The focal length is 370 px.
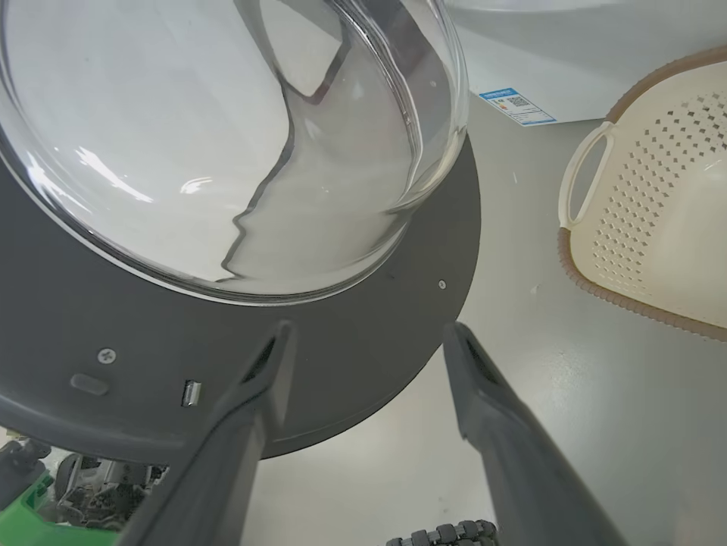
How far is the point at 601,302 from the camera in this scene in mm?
473

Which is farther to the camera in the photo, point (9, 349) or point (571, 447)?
point (571, 447)

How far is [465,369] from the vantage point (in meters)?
0.08

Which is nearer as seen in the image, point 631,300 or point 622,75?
point 631,300

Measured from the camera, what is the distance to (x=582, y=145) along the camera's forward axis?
38.2 centimetres

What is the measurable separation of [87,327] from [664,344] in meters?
0.52

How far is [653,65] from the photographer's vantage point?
0.37 meters

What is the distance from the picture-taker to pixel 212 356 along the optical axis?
0.651 feet

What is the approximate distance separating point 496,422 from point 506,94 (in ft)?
1.89

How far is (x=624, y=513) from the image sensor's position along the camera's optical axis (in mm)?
370

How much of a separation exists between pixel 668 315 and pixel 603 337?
185 mm

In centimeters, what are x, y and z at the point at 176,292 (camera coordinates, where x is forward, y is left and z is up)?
(20.2, 10.3, -1.1)

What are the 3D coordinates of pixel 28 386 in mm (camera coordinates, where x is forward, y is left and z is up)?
(158, 152, -51)

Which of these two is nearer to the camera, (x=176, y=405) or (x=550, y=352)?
(x=176, y=405)

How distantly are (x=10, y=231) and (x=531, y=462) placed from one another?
23.2cm

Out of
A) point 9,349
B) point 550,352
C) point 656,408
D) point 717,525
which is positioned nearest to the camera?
point 9,349

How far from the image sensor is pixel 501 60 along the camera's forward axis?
46.2cm

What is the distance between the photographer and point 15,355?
0.526ft

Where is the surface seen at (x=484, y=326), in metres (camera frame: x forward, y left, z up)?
(0.619, -0.201, -0.090)

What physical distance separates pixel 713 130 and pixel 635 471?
36.3 cm

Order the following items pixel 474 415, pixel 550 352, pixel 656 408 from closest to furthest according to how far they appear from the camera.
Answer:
pixel 474 415 → pixel 656 408 → pixel 550 352

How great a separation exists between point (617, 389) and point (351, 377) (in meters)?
0.36

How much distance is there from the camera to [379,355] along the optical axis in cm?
26.3
